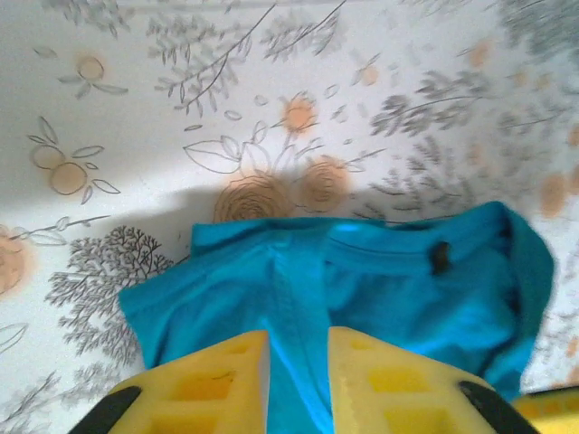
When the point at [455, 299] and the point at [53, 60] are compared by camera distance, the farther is the point at [455, 299].
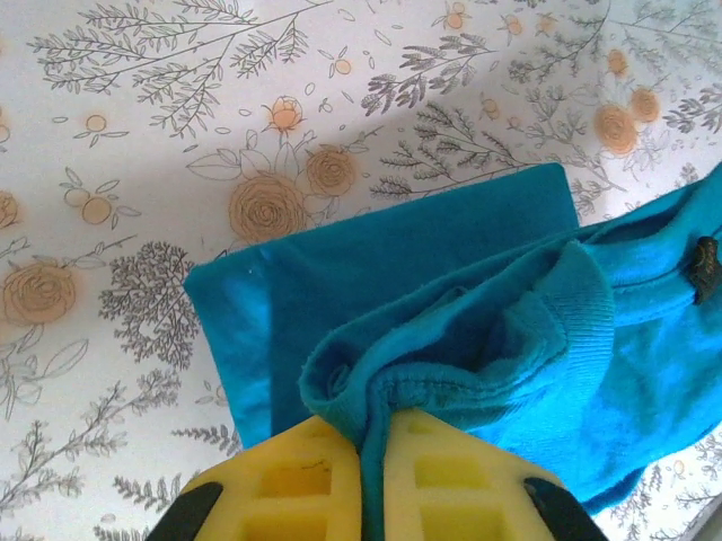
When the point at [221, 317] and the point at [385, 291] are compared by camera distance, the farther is the point at [385, 291].
